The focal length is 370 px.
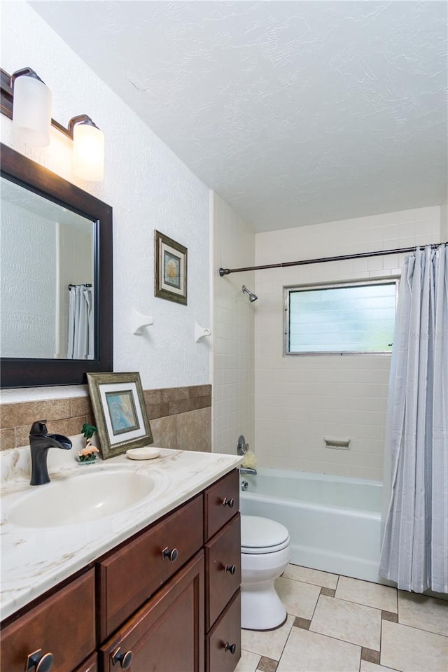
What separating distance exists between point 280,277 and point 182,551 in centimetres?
258

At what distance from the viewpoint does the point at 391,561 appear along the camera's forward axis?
2049 millimetres

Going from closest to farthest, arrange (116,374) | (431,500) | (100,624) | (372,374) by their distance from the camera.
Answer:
(100,624), (116,374), (431,500), (372,374)

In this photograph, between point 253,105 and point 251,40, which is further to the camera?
point 253,105

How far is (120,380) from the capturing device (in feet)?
5.04

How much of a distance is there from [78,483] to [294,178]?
6.82 feet

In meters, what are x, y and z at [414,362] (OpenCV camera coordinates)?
(1.07, 0.15, 2.09)

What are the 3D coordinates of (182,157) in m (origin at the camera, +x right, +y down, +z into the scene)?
(-0.23, -1.01, 2.10)

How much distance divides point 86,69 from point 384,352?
262cm

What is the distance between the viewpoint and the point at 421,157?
2.10m

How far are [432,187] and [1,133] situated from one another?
2.47 m

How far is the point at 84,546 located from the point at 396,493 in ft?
6.21

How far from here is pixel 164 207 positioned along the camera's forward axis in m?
1.97

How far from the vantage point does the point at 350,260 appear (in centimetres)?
307

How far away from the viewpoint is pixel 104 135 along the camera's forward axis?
1.55 metres

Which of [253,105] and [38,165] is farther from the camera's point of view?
[253,105]

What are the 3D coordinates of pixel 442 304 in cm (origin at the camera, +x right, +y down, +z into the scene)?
(121, -17, 206)

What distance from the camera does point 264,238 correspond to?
11.0 feet

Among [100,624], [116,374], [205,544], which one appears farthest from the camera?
[116,374]

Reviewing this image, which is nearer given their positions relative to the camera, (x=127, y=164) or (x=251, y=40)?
(x=251, y=40)

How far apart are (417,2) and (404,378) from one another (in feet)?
5.48

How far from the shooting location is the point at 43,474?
1070mm

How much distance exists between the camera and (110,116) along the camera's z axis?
1.58 metres
